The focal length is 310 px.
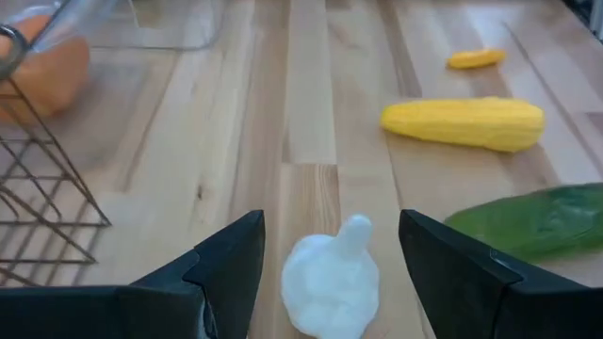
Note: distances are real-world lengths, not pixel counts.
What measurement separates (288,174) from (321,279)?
0.100 metres

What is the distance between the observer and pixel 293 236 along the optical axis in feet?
0.682

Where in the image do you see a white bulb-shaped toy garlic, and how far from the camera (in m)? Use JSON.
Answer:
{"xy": [332, 281], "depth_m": 0.152}

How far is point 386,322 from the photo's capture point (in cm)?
17.8

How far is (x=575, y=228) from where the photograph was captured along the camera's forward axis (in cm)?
18.1

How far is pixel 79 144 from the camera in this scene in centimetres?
24.8

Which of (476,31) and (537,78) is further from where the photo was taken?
(476,31)

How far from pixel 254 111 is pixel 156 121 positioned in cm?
8.5

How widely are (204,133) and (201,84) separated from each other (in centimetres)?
6.5

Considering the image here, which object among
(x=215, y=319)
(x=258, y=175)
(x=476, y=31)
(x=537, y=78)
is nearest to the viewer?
(x=215, y=319)

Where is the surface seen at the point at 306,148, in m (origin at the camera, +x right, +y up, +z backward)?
(0.002, 0.020, -0.252)

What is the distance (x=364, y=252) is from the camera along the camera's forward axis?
15.1cm

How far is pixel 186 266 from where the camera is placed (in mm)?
67

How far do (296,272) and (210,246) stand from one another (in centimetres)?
9.6

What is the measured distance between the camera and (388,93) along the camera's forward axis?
0.962 ft

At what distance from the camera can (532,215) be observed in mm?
183

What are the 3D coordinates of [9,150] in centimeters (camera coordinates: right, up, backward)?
(-23.0, 1.7, -23.6)

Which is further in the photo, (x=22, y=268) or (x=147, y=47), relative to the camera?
(x=147, y=47)
